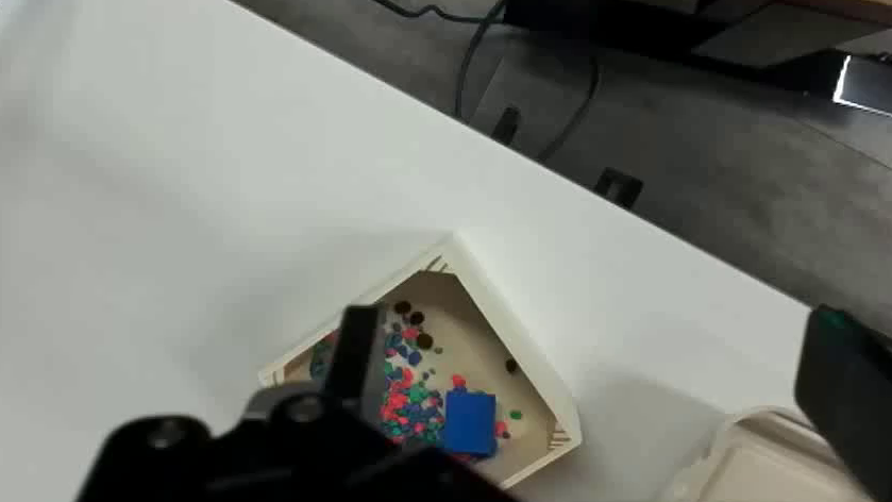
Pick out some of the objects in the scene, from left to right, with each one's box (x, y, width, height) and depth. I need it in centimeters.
beige open box: [259, 236, 323, 252], 48.9 cm
blue block: [442, 392, 53, 64], 48.2 cm

